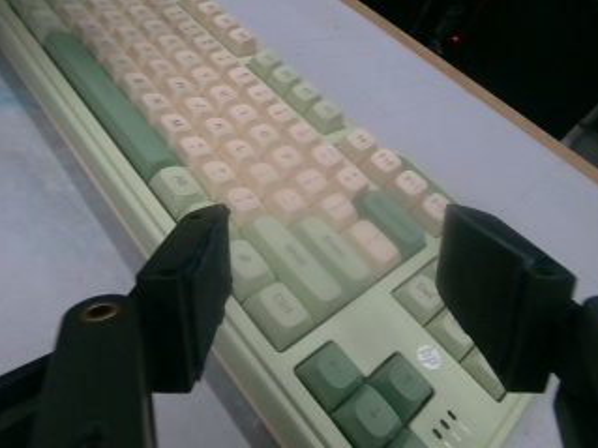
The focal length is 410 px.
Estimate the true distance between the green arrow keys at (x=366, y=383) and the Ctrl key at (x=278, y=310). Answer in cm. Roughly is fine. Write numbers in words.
four centimetres
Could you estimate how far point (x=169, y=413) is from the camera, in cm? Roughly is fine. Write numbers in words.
fourteen centimetres
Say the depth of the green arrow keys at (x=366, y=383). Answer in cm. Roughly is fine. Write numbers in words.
fourteen centimetres
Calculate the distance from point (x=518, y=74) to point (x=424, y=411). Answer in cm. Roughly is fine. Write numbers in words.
one hundred seventy-seven centimetres
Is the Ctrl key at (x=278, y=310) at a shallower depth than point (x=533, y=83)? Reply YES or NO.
YES
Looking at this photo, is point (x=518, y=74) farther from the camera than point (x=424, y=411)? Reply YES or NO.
YES
